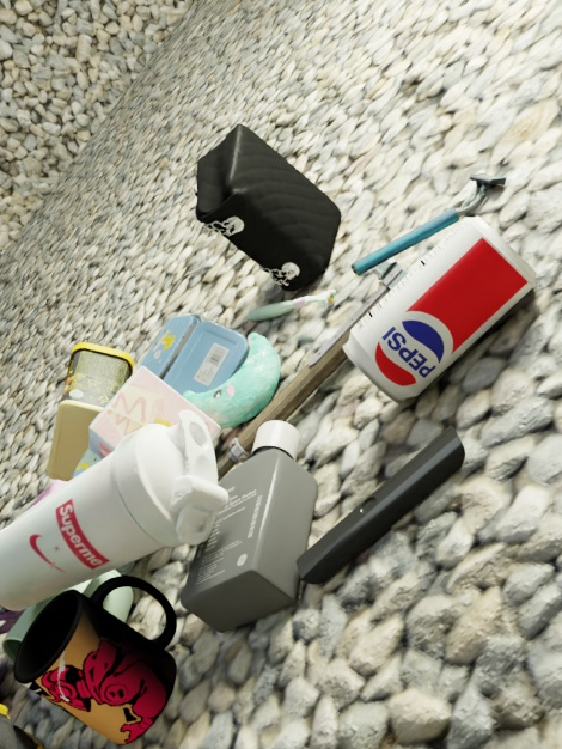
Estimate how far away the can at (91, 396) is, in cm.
123.3
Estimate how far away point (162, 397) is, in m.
1.081
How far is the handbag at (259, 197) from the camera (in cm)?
112.6
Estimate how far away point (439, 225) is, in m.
0.920
